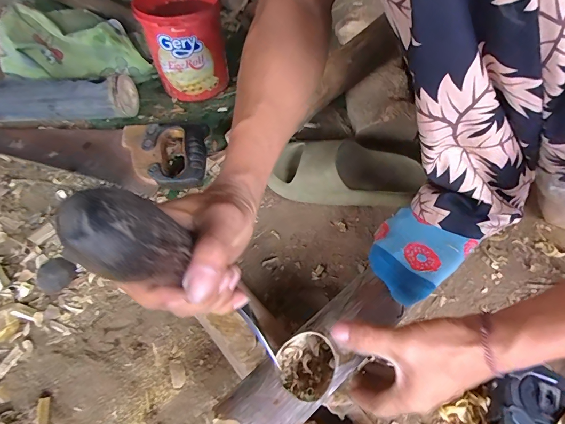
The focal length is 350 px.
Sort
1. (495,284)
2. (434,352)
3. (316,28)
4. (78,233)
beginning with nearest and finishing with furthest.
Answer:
(78,233)
(434,352)
(316,28)
(495,284)

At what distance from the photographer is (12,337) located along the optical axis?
434 mm

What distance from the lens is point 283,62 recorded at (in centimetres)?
31.4

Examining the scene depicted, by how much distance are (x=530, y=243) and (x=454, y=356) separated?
0.327 metres

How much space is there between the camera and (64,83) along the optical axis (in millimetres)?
612

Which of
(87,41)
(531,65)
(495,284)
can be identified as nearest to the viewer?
(531,65)

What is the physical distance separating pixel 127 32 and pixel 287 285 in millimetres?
587

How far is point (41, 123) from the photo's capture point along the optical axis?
635 mm

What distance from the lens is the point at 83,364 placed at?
0.419m

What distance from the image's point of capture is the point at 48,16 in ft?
2.158

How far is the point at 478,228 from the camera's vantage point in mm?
349

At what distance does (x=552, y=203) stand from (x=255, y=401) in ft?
1.438

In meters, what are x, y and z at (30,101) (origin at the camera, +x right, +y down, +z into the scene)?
(-0.428, -0.188, 0.620)

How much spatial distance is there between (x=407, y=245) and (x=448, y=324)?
0.121m

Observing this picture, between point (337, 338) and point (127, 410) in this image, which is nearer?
point (337, 338)

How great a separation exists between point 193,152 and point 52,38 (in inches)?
15.79

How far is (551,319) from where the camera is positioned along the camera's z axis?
21.8cm

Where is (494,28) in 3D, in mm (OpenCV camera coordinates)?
(122, -106, 194)

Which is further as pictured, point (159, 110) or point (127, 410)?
point (159, 110)

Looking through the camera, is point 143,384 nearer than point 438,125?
No

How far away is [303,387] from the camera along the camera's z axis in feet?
1.132

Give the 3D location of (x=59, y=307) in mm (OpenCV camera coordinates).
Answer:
(-274, 118, 446)

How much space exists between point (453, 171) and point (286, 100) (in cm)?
16.4
